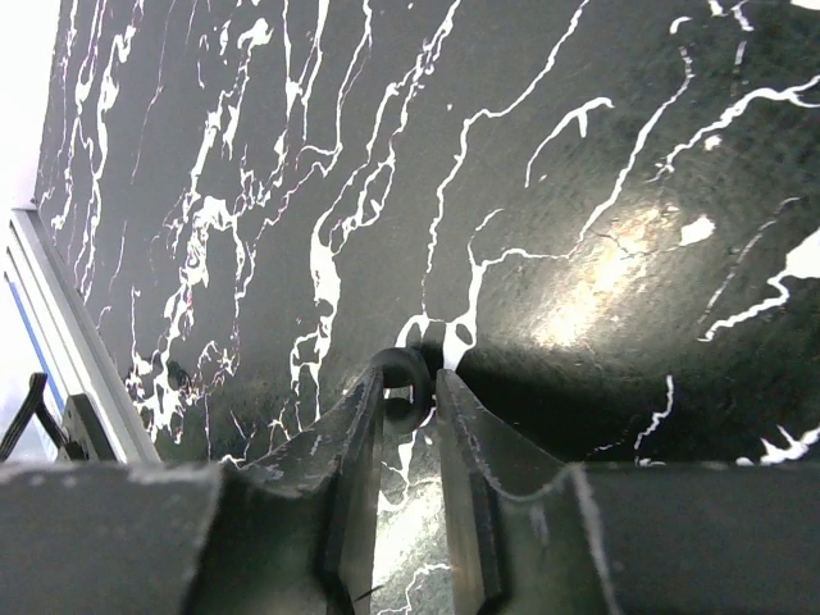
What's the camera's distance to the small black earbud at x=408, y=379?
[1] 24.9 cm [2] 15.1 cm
2
